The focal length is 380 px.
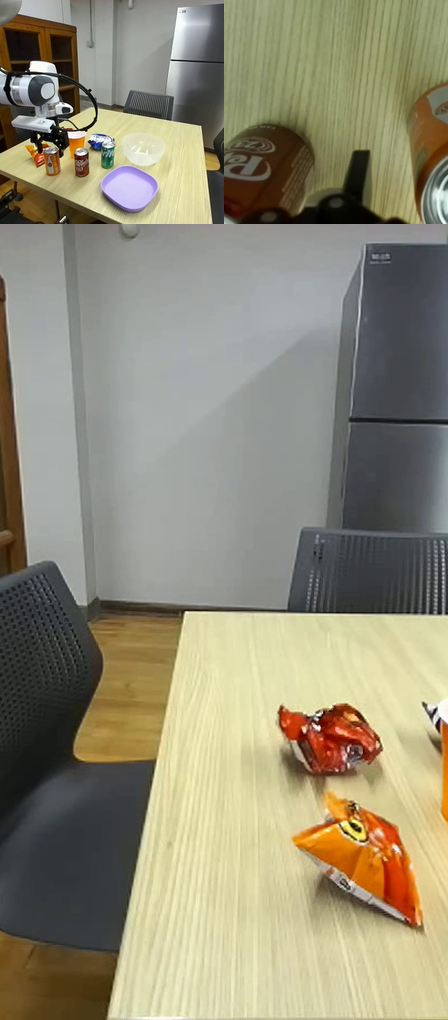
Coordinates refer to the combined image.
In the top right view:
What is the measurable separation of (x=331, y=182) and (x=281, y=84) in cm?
7.4

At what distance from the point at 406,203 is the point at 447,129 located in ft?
0.388

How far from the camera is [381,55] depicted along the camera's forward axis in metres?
0.235

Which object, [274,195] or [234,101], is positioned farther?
[234,101]

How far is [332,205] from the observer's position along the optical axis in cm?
11.4

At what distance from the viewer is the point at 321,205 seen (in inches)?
4.53

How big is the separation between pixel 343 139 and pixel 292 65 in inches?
2.24

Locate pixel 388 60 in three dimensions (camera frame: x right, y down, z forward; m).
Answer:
(0.033, -0.032, 0.235)

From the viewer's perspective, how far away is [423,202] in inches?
5.66

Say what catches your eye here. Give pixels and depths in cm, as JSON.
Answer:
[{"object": "dark red Dr Pepper can", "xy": [247, 166], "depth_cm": 19.3}]

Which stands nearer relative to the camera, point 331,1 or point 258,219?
point 258,219

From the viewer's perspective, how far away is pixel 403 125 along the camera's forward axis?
24.5cm

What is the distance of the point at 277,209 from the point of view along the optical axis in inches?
4.55

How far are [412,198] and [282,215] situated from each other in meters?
0.163

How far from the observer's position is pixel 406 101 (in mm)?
240

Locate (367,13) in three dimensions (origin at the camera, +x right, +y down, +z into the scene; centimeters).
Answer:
(1.9, -5.9, 23.0)

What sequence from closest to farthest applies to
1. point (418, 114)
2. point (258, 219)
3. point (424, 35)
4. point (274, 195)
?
point (258, 219), point (274, 195), point (418, 114), point (424, 35)

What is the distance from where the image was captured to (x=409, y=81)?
0.776 feet
